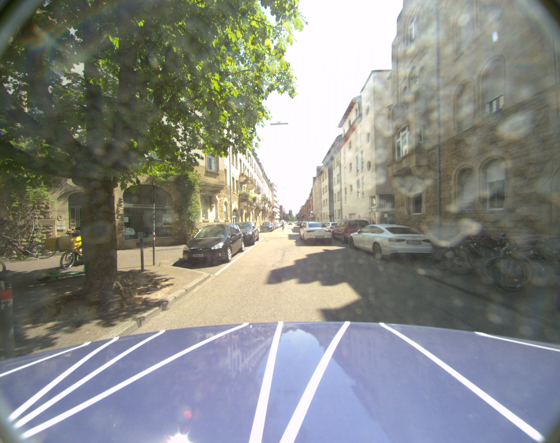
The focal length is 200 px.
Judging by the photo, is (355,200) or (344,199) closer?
(355,200)

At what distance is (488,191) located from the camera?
1009cm

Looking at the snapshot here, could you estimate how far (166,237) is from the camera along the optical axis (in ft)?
44.6

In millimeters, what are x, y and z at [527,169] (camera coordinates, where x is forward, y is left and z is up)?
(6699, -8403, 1824)

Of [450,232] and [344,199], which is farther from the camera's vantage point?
[344,199]

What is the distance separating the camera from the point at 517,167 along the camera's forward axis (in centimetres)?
697

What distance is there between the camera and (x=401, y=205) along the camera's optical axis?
46.7 feet

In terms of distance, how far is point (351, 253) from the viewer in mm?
10044

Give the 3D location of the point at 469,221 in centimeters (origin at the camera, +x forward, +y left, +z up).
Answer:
(884, -849, 10)

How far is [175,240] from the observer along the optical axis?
13499mm

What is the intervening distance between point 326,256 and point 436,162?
8.10 meters

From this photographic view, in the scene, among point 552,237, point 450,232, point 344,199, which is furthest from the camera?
point 344,199

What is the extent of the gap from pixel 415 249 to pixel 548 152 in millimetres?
4825

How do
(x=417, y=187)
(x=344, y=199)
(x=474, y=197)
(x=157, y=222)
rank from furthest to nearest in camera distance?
(x=344, y=199)
(x=157, y=222)
(x=417, y=187)
(x=474, y=197)

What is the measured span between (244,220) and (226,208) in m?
8.04

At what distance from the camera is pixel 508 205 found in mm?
7329

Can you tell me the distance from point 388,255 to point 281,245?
299 inches

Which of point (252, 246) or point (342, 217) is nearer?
point (252, 246)

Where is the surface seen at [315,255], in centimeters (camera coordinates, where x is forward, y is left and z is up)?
(972, -168, -155)

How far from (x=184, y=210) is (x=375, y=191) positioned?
16.2 meters

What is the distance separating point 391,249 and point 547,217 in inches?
184

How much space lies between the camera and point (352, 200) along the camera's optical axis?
25.0 metres

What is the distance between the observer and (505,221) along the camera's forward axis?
745cm
